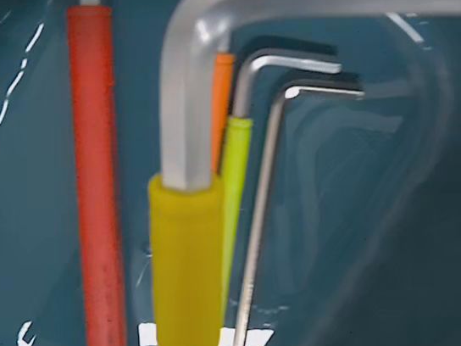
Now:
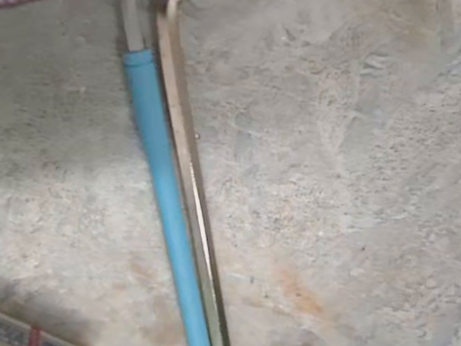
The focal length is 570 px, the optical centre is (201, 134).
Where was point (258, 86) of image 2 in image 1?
out of view
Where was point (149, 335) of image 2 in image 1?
out of view
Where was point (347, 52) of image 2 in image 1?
out of view
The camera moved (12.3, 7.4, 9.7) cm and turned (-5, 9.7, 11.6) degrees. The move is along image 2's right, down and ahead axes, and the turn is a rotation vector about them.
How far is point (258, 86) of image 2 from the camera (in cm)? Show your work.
Same point in image 1: out of view, so can't triangulate
Estimated depth ≈ 14.9 cm
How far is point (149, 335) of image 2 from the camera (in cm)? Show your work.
Same point in image 1: out of view, so can't triangulate
Estimated depth ≈ 16.5 cm
